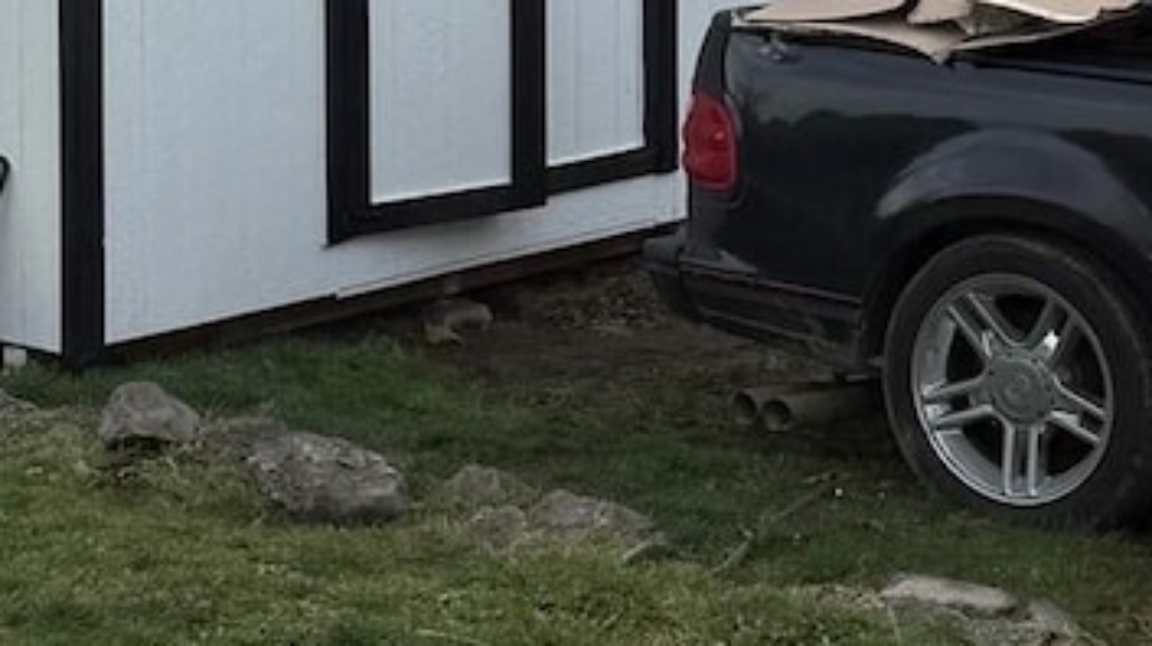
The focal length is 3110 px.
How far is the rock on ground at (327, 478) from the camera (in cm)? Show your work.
Edge pixels: (247, 466), (409, 498)
Physical size ~ 36.5 cm
Apparent size = sqrt((409 - 247)**2 + (498 - 466)**2) = 165 px
Distance from the camera = focal length * physical size / apparent size = 3110 * 36.5 / 165 = 688.0 cm
